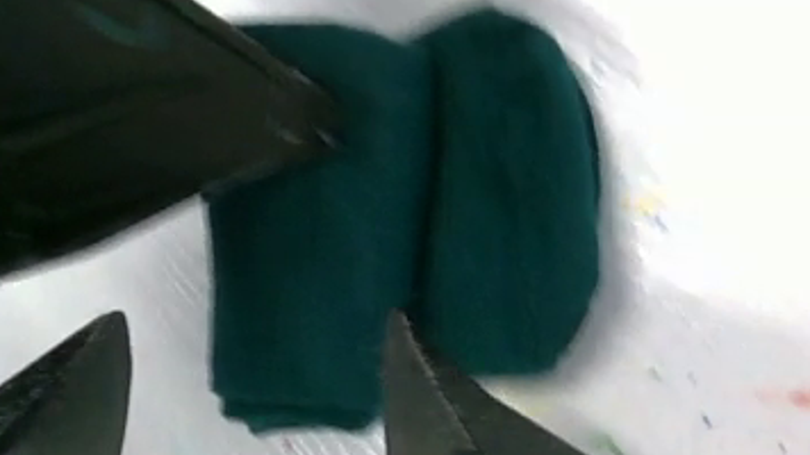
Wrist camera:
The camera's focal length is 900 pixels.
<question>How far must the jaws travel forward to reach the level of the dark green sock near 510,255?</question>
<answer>about 3.7 cm</answer>
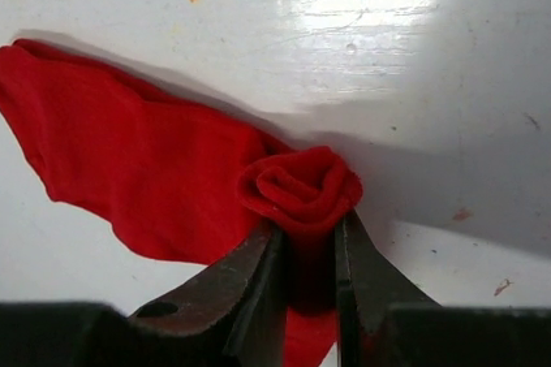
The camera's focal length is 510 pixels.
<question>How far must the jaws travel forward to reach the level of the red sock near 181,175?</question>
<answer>about 2.5 cm</answer>
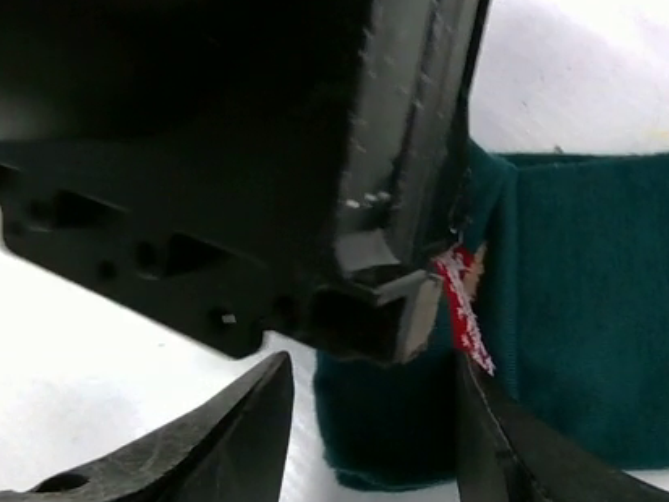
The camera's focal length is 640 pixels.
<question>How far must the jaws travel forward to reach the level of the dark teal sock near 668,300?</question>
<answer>about 2.2 cm</answer>
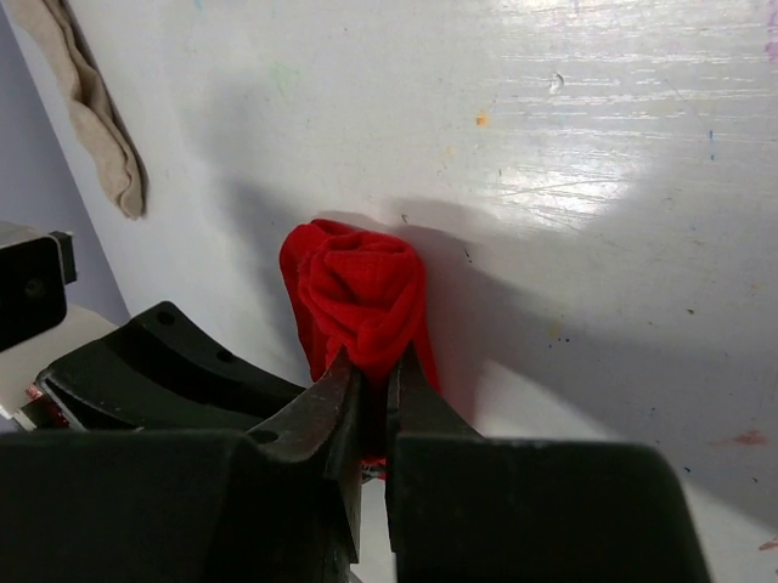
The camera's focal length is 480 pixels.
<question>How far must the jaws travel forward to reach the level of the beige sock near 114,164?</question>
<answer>about 19.4 cm</answer>
